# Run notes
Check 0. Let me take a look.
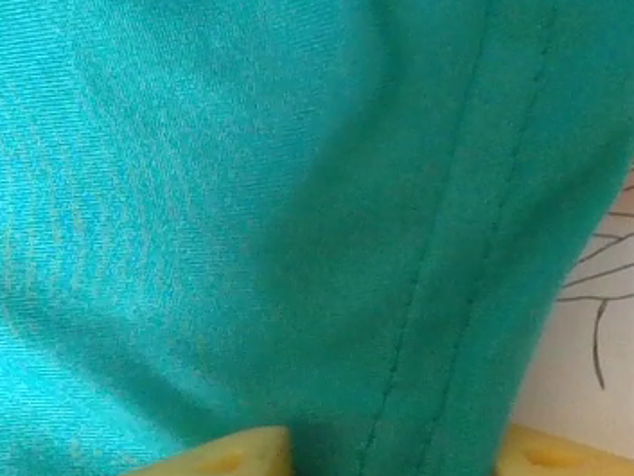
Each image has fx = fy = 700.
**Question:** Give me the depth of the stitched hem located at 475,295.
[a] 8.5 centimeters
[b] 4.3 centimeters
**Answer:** a

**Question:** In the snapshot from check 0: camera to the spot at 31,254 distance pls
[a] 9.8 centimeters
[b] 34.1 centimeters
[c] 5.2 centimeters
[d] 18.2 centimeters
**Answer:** a

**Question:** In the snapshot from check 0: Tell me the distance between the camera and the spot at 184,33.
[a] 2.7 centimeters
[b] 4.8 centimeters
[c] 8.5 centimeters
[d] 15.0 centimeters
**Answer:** c

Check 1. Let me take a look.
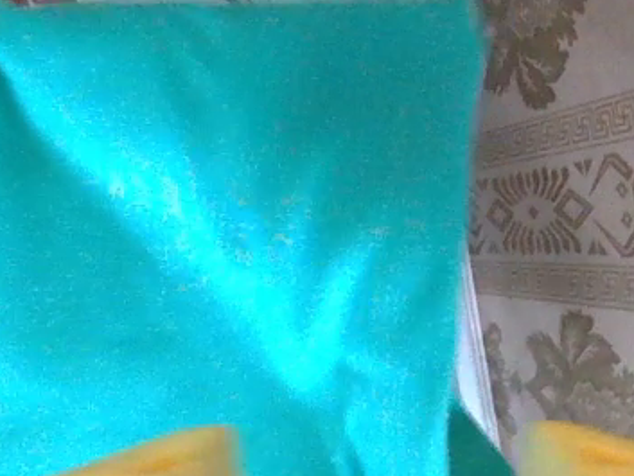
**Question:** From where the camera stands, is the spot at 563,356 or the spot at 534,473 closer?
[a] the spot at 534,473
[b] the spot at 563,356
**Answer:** a

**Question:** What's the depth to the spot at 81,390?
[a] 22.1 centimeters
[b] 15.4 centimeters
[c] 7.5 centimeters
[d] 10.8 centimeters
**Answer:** b

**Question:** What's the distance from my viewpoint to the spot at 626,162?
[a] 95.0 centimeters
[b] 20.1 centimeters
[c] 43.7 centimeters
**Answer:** b

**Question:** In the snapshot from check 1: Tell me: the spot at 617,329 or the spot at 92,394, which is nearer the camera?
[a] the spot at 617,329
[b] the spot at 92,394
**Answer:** b

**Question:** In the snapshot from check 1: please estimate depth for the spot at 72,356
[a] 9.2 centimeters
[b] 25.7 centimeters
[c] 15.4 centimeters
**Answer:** c

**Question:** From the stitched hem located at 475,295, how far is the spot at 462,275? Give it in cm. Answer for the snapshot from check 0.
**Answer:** 0.3 centimeters

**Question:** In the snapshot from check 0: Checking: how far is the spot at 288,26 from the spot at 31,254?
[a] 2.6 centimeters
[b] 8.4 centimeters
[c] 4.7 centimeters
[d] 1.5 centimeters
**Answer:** c

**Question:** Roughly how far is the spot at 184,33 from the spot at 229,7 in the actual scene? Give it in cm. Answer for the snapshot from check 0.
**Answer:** 0.6 centimeters

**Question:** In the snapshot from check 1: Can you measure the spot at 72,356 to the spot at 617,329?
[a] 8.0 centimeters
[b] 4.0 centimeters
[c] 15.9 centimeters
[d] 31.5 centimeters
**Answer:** c

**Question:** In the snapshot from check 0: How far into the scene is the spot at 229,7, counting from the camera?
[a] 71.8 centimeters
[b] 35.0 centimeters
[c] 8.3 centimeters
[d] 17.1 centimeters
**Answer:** c

